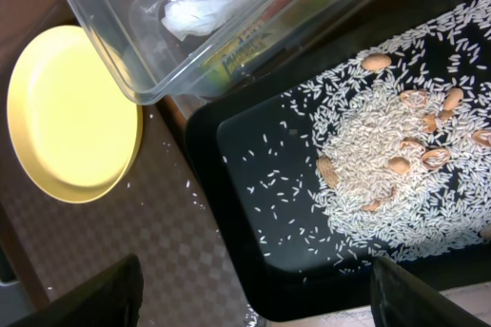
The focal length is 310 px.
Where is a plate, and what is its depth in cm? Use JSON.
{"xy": [74, 118], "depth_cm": 34.3}
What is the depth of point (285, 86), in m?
0.262
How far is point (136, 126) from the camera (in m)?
0.304
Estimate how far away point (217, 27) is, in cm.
26.4
